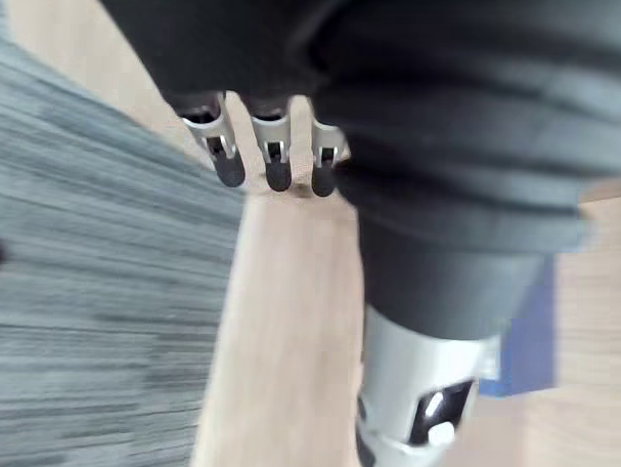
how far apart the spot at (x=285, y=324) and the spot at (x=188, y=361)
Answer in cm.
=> Roughly 19.8 centimetres in a straight line.
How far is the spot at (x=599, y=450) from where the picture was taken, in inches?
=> I'd estimate 15.9 inches.
